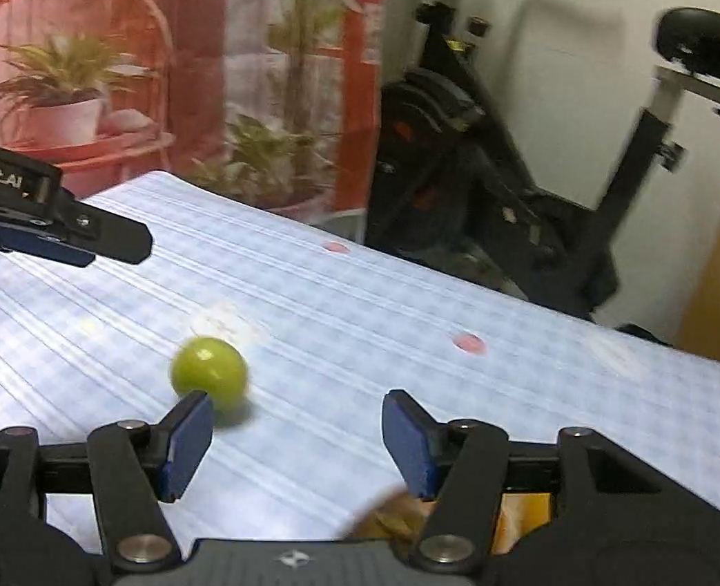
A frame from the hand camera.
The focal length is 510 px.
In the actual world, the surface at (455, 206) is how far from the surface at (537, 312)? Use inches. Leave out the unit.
32
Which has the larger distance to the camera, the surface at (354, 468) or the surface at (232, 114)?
surface at (232, 114)
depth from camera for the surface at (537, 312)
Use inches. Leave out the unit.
18
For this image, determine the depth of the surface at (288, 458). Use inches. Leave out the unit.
11
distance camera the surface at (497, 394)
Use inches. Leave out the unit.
14
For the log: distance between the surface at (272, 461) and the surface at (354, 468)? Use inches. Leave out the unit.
2
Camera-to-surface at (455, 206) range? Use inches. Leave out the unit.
49
